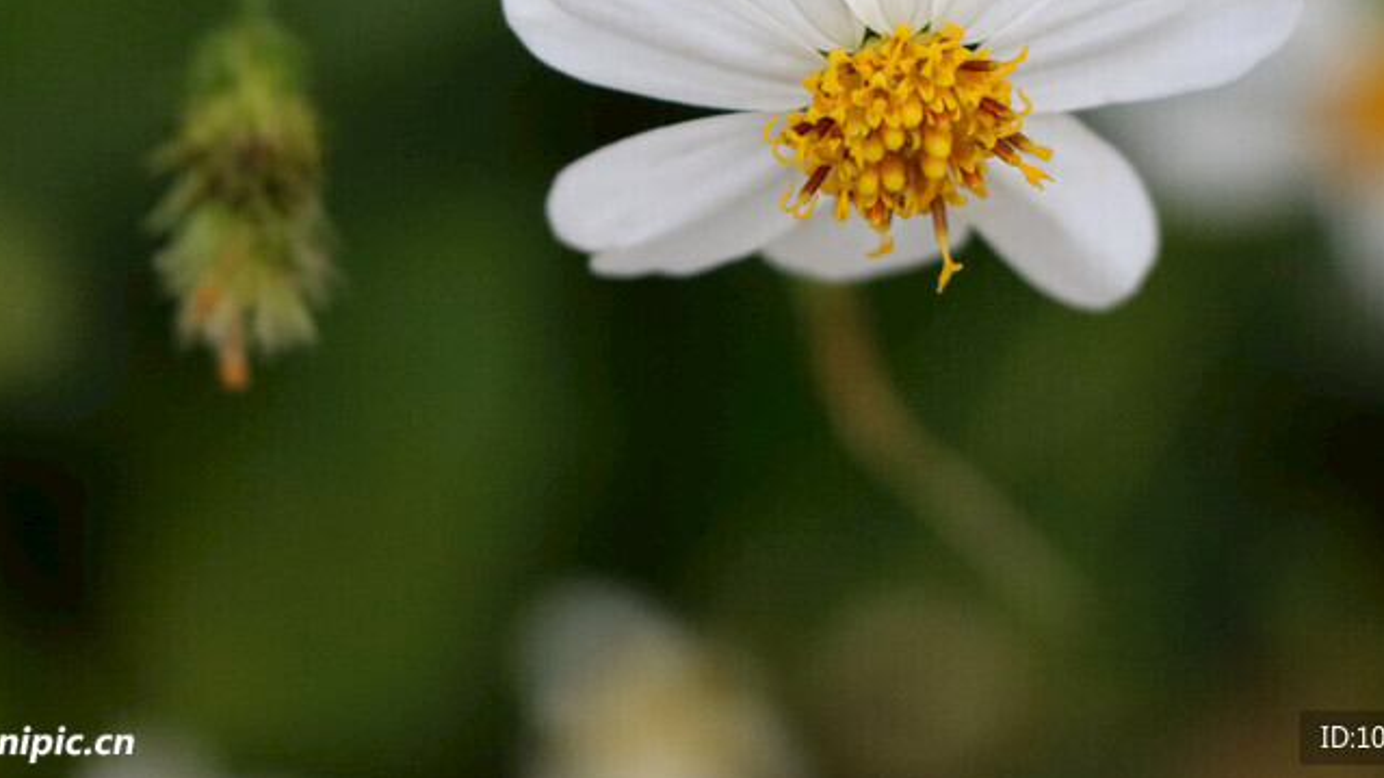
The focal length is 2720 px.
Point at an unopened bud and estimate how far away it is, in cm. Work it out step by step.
Pixel: (245, 202)
Edges: (237, 389), (250, 24)
Span in pixels = sqrt((250 - 237)^2 + (389 - 24)^2) = 365 px
Physical span: about 1.4 cm
Distance from the camera = focal length * physical span / span in pixels = 2720 * 1.4 / 365 = 10.4 cm
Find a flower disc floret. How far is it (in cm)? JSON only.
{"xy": [906, 133], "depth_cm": 10.3}
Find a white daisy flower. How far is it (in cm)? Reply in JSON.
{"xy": [882, 7], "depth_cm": 10.5}
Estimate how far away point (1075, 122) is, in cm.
10.7
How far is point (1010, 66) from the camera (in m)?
0.103
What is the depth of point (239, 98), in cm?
10.9
